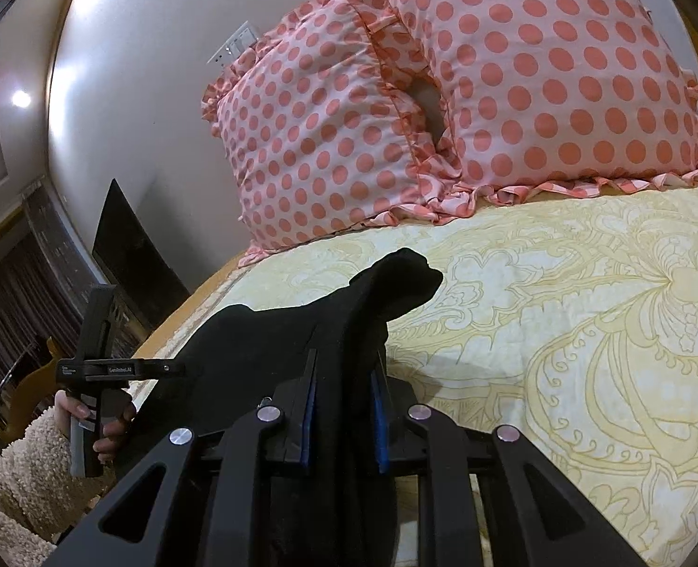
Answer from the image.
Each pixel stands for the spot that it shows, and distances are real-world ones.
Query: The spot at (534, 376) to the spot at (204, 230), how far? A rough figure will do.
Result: 1.01 m
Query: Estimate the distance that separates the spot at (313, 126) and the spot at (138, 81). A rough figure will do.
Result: 0.81 m
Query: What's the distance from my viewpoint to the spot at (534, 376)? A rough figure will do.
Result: 0.13 m
